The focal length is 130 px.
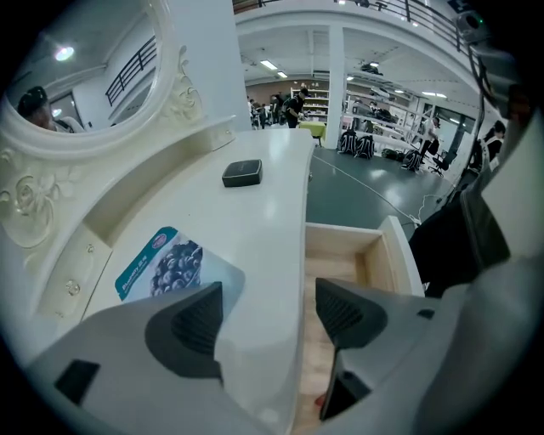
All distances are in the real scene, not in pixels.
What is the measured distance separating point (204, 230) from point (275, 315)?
0.12m

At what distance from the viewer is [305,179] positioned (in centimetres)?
21.1

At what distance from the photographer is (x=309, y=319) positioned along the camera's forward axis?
18.1 centimetres

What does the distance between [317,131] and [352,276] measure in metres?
3.19

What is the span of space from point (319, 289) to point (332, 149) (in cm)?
277.7

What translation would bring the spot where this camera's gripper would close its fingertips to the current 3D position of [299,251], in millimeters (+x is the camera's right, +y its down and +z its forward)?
(21, -20, 15)

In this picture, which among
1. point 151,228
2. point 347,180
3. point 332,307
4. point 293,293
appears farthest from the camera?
point 347,180

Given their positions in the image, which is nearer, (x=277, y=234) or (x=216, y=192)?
(x=277, y=234)

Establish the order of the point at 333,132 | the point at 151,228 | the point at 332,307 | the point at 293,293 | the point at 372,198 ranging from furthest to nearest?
the point at 333,132 → the point at 372,198 → the point at 151,228 → the point at 293,293 → the point at 332,307

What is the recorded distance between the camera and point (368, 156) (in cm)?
182.5

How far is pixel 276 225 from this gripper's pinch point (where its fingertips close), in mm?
59

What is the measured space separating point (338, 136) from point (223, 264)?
281.3 cm

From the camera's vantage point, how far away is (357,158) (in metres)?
1.88

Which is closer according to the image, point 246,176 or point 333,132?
point 246,176

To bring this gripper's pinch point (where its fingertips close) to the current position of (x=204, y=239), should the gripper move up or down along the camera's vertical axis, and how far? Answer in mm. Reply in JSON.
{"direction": "up", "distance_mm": 29}

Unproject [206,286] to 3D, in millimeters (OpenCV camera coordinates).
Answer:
(-41, 44, 72)

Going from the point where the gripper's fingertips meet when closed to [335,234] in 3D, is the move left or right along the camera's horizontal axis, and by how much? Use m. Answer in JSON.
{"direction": "right", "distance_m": 0.107}

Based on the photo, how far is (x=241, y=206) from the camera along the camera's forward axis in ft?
0.58

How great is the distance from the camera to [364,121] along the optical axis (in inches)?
74.00

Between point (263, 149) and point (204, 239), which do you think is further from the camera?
point (263, 149)

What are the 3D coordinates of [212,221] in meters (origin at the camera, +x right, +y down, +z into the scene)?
(-0.078, 0.003, 0.162)

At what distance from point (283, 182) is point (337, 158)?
2.22 meters

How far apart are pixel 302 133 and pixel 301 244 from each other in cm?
48.6

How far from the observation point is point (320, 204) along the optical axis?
3.923 ft

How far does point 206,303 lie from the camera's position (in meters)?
0.06

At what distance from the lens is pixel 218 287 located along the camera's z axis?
77 mm

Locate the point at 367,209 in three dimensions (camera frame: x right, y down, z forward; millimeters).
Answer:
(957, -93, 1089)
